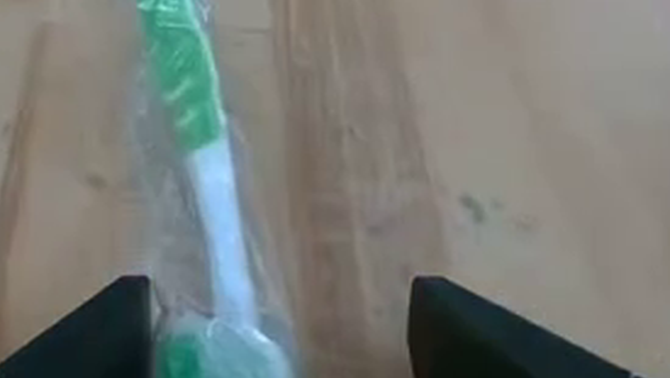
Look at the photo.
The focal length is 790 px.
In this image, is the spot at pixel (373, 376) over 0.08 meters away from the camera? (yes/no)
Yes
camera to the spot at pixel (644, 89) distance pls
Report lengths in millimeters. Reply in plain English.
In this image, the depth of the spot at pixel (644, 89) is roughly 169 millimeters.
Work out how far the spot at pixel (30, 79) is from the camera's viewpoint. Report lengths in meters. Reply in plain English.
The z-distance from the camera to the spot at pixel (30, 79) is 0.130 meters.
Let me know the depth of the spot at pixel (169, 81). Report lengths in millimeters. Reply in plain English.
Relative to the camera, the spot at pixel (169, 81) sits at a depth of 132 millimeters.
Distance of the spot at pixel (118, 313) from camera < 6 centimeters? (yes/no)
No
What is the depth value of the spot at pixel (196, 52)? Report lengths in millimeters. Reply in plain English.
The spot at pixel (196, 52) has a depth from the camera of 135 millimeters.
